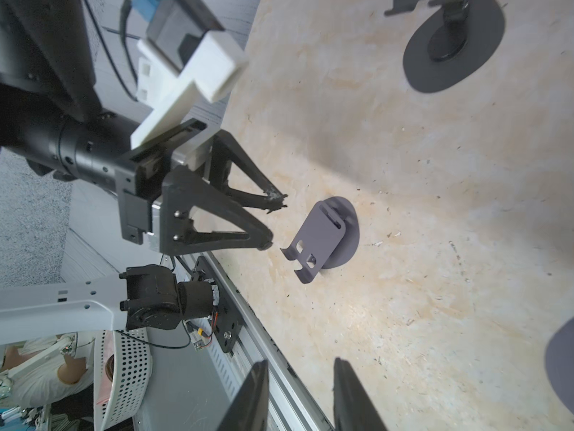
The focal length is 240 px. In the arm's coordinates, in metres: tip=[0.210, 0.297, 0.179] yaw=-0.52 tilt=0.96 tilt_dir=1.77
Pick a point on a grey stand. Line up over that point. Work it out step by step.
Grey stand: pixel (327, 237)
Spot straight below the gripper: (433, 320)
Offset right in the image ~ -0.100 m
Offset up in the image ~ 0.076 m
Image right, in the arm's axes = (cos(yaw), sin(yaw)) = (cos(-0.52), sin(-0.52)) = (0.868, -0.497)
Image up, in the arm's axes = (-sin(yaw), cos(yaw)) = (0.497, 0.868)
Move = offset right * image right + offset up * image up = -0.100 * (0.868, -0.497) + 0.076 * (0.497, 0.868) = (-0.049, 0.116) m
Target = tip + move = (0.210, 0.297) + (-0.049, 0.116) = (0.161, 0.413) m
Length of the move = sqrt((-0.049)**2 + 0.116**2) = 0.126 m
Lined up before the move (within 0.02 m)? 0.126 >= 0.02, so no
